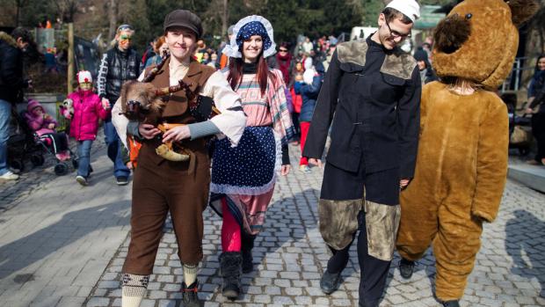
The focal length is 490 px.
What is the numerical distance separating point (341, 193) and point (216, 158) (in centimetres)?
102

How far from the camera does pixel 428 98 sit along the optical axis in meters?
3.48

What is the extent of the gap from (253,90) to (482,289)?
8.18 feet

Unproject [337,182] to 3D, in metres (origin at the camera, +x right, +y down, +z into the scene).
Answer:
(0.45, 0.20, 3.36)

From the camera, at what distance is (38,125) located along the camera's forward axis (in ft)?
24.7

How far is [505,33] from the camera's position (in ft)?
10.7

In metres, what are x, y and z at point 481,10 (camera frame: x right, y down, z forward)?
(1.41, -0.96, 3.29)

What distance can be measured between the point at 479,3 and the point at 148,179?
8.17ft

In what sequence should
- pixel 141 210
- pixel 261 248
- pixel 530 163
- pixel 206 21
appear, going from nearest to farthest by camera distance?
1. pixel 141 210
2. pixel 261 248
3. pixel 530 163
4. pixel 206 21

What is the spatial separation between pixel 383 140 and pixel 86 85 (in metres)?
5.03

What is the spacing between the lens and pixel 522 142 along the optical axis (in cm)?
1013

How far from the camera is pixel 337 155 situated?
10.9 feet

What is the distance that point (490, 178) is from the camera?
3.31 m

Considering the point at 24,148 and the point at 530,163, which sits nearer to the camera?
the point at 24,148

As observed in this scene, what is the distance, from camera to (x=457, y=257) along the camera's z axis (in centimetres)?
341

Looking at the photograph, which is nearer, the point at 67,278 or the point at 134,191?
the point at 134,191

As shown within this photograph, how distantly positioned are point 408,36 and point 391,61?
0.20m

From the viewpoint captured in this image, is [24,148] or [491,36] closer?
[491,36]

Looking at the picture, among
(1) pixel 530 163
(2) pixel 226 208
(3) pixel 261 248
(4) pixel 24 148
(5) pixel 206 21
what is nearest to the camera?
(2) pixel 226 208

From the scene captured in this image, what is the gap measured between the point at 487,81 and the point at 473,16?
451 mm

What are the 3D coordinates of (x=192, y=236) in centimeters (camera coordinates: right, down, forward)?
(-48, 50, 295)

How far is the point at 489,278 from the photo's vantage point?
426 centimetres

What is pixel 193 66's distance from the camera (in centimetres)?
293
